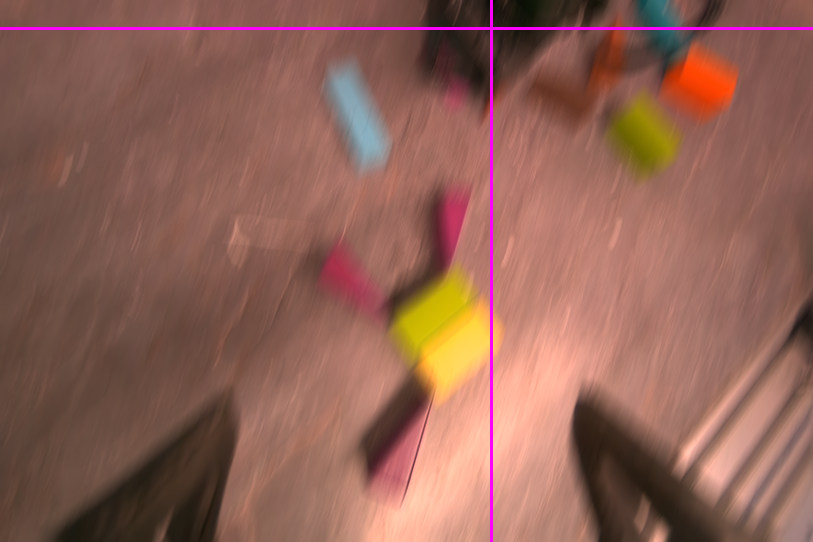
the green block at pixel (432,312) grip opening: 3.1 centimetres
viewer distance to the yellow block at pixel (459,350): 23.6 centimetres
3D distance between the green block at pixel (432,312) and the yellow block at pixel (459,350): 3.1 centimetres
